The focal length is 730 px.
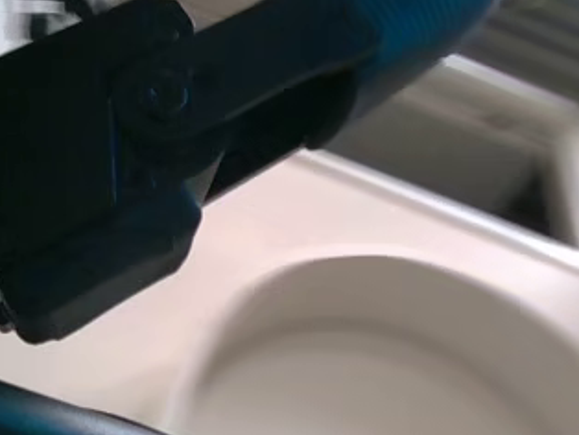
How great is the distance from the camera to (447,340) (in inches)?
43.73

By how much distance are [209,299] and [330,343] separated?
0.687 ft

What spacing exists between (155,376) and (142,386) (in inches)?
0.85

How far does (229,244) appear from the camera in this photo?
1.09 m

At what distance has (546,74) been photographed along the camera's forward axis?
64.33 inches

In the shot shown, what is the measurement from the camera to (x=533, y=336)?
1056 millimetres

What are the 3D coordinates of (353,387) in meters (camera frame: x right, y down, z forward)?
(0.092, 0.251, 1.052)

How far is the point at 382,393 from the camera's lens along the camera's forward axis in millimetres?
1058

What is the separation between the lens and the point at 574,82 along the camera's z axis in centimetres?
163.6

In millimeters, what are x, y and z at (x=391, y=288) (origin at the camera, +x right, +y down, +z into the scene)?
(150, 107, 1085)

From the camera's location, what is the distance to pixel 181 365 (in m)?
0.92

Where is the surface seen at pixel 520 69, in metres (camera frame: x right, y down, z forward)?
(0.494, -0.314, 1.633)

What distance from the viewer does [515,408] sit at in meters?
1.11

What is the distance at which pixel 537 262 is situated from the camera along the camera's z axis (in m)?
1.23

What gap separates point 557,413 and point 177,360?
57.0cm

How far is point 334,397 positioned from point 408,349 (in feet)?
0.52
